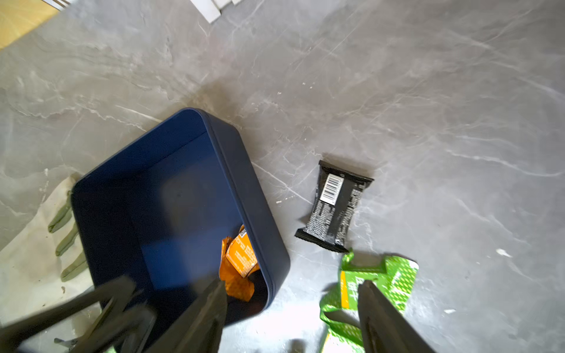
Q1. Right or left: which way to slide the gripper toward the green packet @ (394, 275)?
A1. right

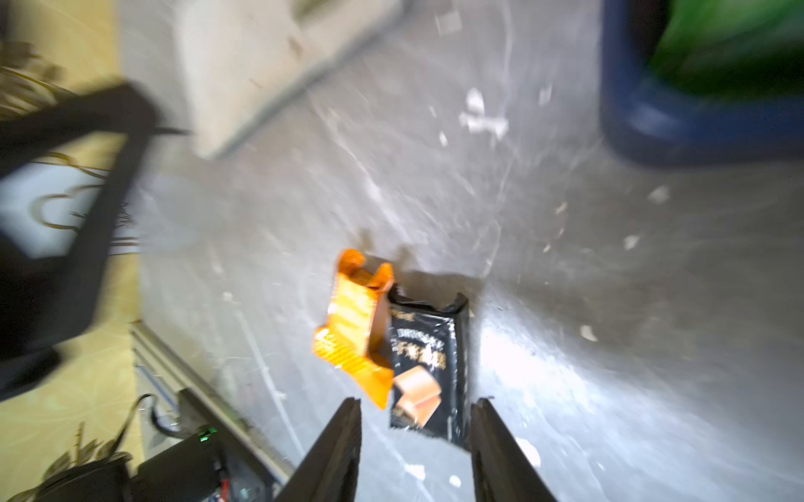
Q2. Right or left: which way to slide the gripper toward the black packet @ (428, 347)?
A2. right

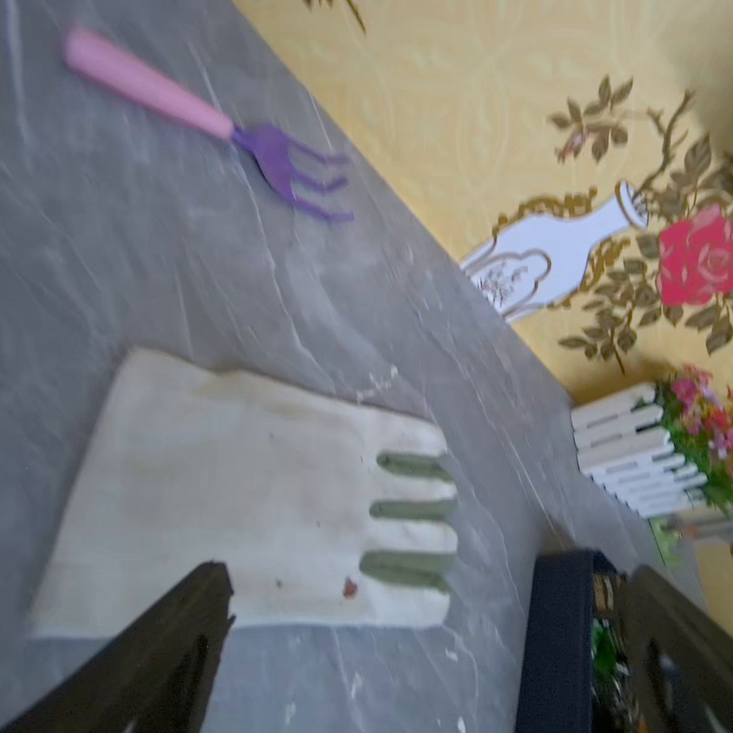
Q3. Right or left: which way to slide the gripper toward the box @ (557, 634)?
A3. right

